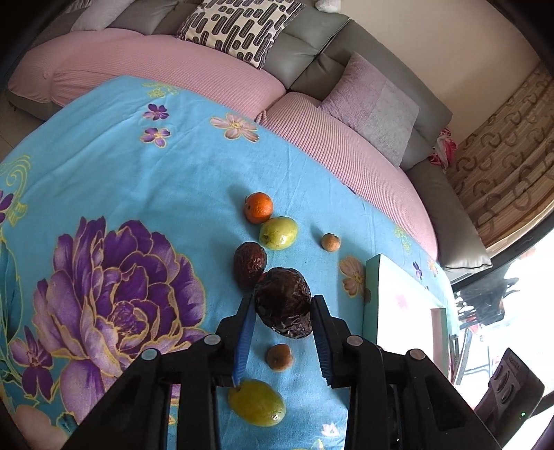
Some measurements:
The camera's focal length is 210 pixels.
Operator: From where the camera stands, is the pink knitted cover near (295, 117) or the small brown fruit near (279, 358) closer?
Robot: the small brown fruit
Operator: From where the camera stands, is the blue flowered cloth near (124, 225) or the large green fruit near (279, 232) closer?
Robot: the blue flowered cloth
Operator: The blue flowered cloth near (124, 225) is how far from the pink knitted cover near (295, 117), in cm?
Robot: 47 cm
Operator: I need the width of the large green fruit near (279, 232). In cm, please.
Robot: 4 cm
